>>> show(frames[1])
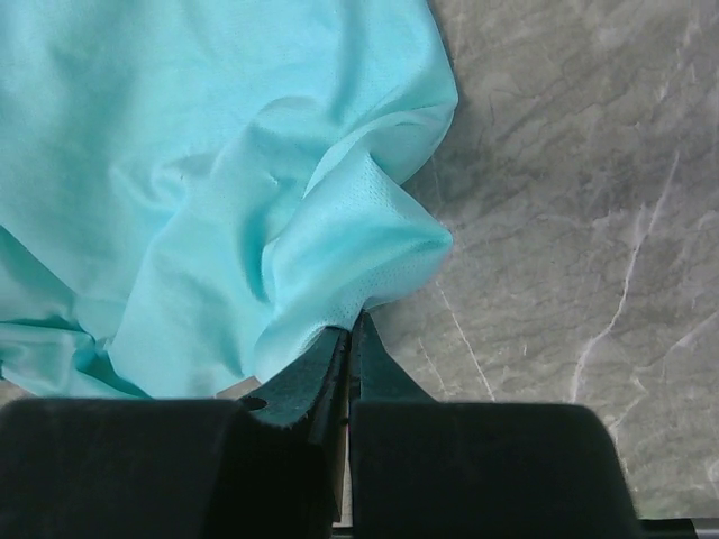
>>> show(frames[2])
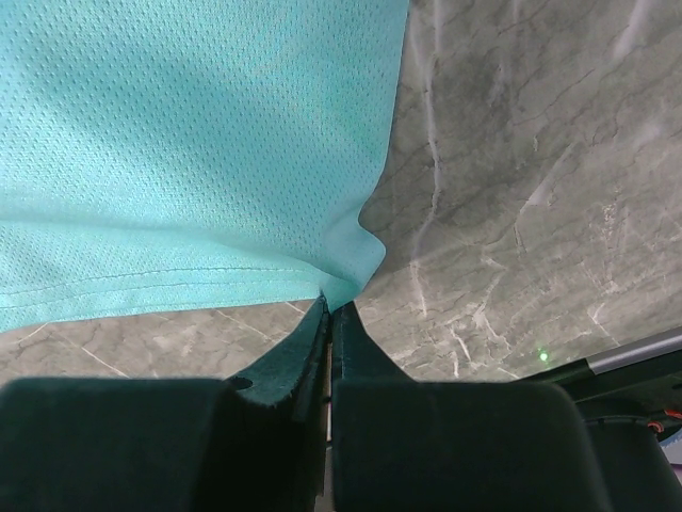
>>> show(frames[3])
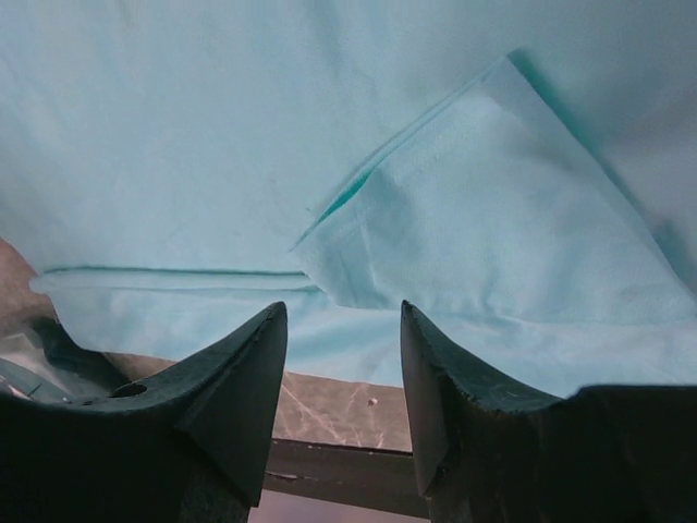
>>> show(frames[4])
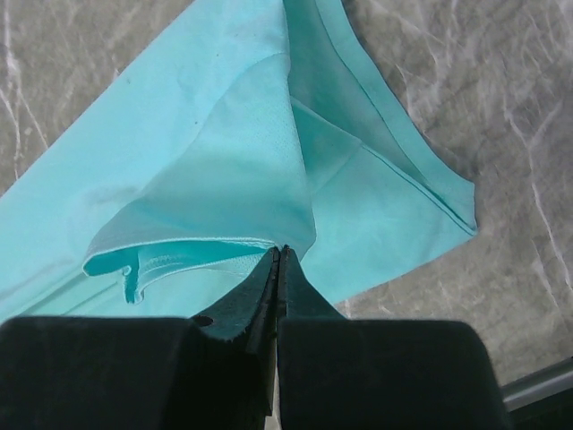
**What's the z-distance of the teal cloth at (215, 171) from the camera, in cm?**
21.0

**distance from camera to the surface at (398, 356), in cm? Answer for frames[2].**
18.7

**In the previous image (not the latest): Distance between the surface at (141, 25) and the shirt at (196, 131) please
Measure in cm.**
5.7

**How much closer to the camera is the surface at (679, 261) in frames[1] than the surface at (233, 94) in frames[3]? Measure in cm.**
4.2

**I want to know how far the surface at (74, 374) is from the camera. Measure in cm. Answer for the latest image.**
3.1

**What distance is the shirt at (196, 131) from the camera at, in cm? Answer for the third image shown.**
24.7

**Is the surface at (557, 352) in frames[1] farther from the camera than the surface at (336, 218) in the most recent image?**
No.

